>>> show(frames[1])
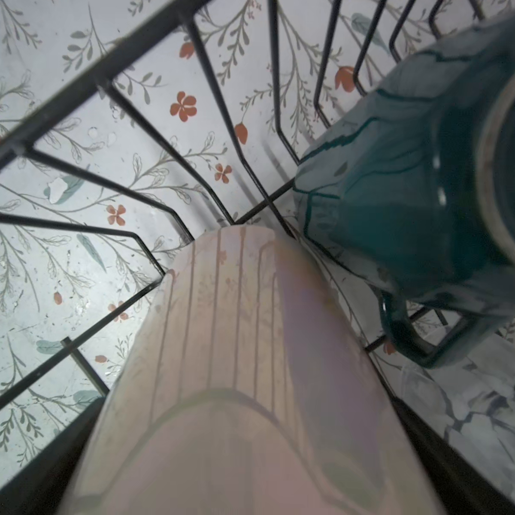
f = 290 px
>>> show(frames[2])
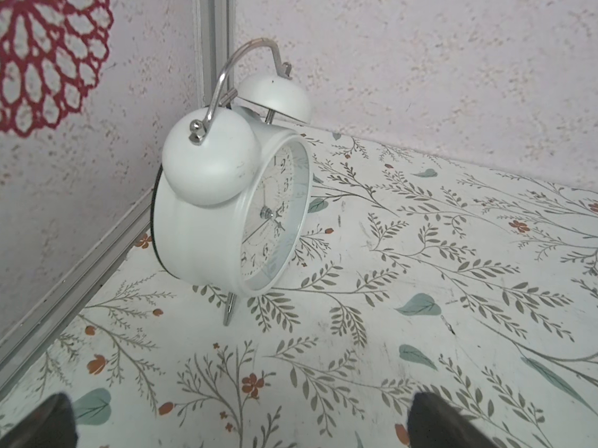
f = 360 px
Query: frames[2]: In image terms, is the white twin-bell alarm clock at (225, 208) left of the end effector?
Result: yes
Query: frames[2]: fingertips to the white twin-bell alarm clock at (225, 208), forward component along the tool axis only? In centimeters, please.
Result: 9.7
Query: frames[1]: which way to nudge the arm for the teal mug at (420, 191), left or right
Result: right
